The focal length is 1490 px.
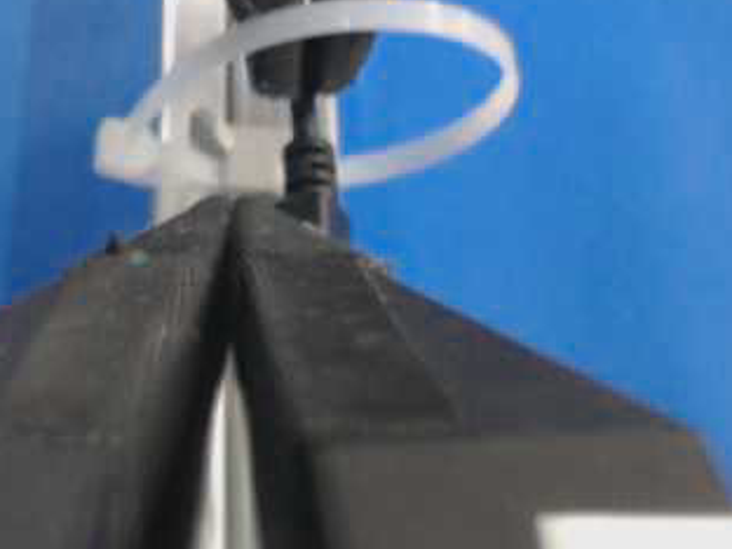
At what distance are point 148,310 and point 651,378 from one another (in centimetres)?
16.1

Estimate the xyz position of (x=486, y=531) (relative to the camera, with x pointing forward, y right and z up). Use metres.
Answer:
(0.072, 0.006, -0.012)

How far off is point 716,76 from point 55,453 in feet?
0.798

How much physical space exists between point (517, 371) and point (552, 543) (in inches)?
0.89

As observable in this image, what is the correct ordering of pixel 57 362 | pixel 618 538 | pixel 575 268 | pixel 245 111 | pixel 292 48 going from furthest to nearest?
pixel 575 268 → pixel 245 111 → pixel 292 48 → pixel 57 362 → pixel 618 538

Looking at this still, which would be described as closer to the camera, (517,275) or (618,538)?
(618,538)

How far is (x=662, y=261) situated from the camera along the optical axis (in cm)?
27.2

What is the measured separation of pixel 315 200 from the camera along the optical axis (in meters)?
0.194

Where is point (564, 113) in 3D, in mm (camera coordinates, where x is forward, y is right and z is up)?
(286, 37, 30)

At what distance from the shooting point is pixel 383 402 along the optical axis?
8.7 centimetres

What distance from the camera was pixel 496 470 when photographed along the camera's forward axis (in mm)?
76

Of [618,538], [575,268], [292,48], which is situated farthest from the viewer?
[575,268]

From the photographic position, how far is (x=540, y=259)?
0.875 feet

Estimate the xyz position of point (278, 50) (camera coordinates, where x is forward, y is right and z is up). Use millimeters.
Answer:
(196, -11, 29)

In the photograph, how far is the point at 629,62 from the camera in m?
0.297

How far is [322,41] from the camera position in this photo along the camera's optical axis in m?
0.194

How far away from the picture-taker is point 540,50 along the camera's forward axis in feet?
0.963

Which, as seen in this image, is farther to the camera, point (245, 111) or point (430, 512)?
point (245, 111)

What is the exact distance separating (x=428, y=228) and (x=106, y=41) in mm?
69

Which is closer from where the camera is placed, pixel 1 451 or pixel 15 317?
pixel 1 451

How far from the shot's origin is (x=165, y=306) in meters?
0.112

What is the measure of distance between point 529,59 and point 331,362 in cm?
20.4

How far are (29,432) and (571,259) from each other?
0.197m
